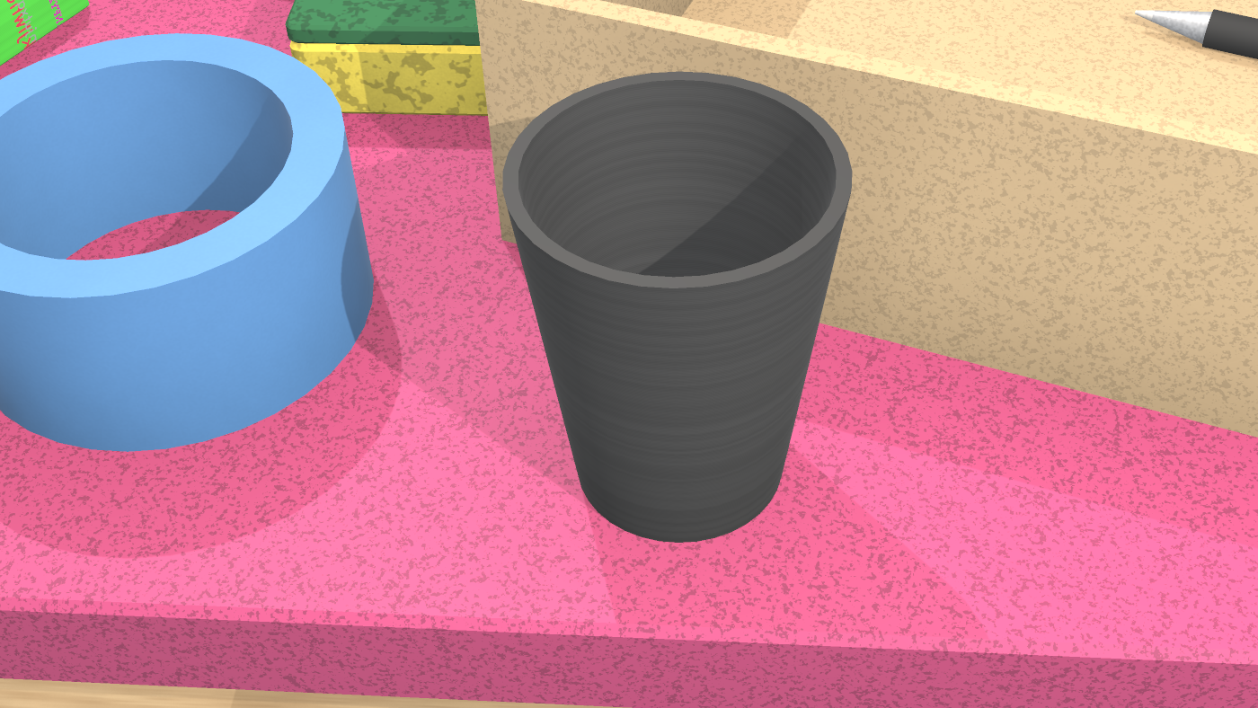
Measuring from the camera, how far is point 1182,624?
1.057 feet

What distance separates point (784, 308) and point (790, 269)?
11 mm

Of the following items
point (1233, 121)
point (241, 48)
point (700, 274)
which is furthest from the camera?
point (1233, 121)

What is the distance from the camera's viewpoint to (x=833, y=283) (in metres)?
0.379

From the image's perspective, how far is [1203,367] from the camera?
35.1 centimetres

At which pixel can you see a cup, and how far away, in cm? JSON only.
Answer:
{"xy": [688, 349], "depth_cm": 29.0}

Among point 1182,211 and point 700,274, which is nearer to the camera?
point 1182,211

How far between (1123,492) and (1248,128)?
14.2 cm

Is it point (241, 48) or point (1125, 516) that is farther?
point (241, 48)

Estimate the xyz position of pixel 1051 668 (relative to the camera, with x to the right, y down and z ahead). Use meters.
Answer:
(0.086, 0.064, 0.323)

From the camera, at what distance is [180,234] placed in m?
0.421

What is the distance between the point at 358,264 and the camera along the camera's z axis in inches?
15.12

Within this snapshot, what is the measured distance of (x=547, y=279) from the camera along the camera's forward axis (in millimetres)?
291

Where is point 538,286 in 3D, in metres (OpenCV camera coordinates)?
(-0.017, -0.013, 0.297)

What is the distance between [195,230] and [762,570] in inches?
7.31

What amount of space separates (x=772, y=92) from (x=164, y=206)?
188 millimetres

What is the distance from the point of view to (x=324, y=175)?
0.359 meters

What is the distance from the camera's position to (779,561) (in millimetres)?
337
